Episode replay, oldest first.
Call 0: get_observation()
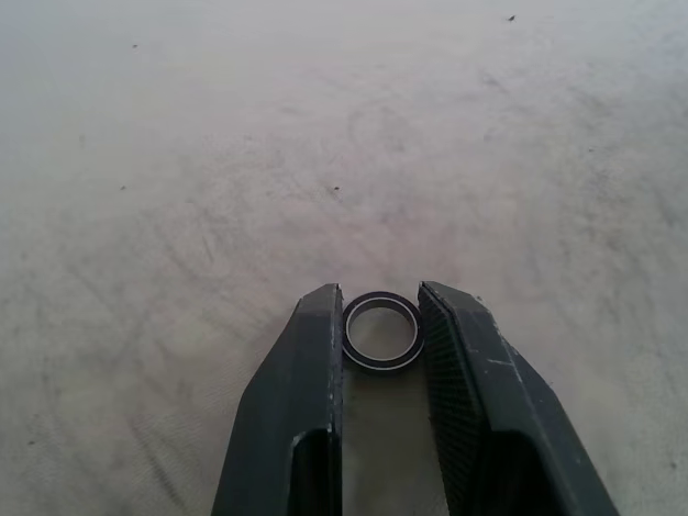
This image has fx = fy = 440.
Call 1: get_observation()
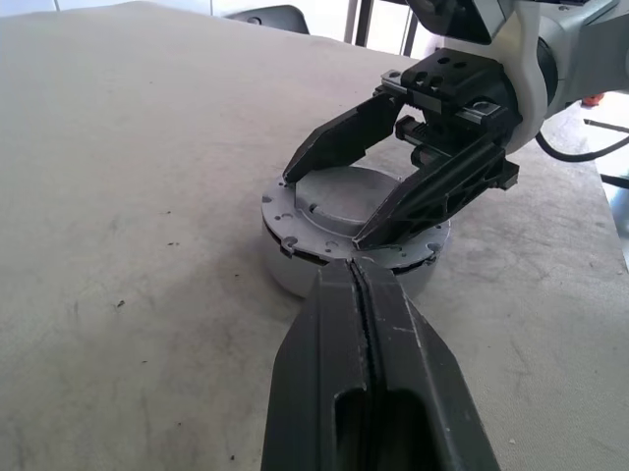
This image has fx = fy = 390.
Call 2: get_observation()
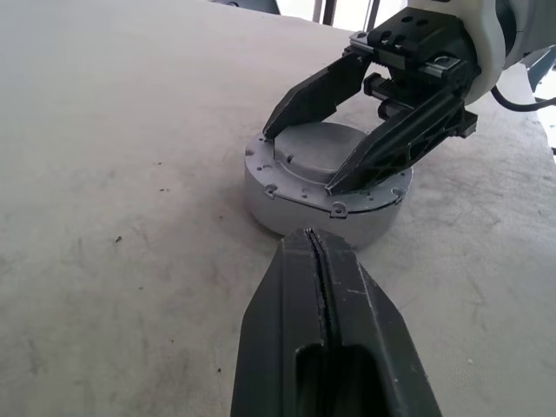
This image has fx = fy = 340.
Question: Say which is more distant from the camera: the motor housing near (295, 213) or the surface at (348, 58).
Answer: the surface at (348, 58)

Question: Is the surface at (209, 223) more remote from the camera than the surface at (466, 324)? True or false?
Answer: true

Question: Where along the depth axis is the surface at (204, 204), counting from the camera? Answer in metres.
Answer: 0.186 metres

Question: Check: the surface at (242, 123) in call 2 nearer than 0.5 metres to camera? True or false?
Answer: true

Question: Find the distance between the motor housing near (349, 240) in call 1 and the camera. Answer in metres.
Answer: 0.165 metres

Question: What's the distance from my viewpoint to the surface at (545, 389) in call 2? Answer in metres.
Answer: 0.120 metres

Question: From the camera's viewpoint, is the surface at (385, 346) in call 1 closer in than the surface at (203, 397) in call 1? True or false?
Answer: true

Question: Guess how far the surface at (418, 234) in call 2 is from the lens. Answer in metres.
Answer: 0.181 metres

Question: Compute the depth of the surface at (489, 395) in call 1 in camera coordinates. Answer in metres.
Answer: 0.141 metres

